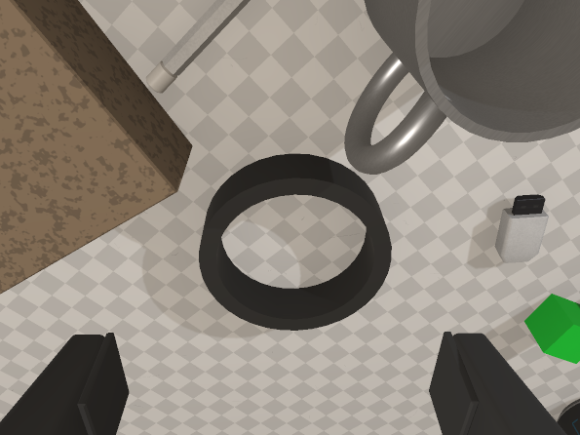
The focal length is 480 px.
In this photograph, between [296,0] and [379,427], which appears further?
[379,427]

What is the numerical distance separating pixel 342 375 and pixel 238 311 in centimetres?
10.6

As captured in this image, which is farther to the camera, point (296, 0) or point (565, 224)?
point (565, 224)

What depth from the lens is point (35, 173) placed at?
0.178m

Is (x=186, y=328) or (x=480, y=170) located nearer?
(x=480, y=170)

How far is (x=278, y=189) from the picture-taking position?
8.19 inches

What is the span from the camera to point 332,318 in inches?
9.92

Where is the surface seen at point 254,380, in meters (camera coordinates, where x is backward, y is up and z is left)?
(-0.315, -0.107, 0.023)

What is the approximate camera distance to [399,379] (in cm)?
31.9

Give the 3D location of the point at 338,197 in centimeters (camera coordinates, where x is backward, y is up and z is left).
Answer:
(-21.1, 0.9, -2.2)

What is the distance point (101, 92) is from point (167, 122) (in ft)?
0.133

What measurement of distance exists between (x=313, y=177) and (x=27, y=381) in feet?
0.785

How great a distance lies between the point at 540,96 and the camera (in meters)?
0.149

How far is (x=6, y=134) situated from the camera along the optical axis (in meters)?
0.169

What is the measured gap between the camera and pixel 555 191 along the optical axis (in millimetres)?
241

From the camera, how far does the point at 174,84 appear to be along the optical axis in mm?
205

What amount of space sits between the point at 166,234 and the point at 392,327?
0.146m

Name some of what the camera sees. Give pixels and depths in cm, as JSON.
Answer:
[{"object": "mug", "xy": [482, 61], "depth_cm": 18.5}, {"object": "pencil", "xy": [203, 32], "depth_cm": 18.6}, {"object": "cube", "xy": [563, 329], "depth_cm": 26.4}, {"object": "plug", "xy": [522, 229], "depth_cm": 24.1}]
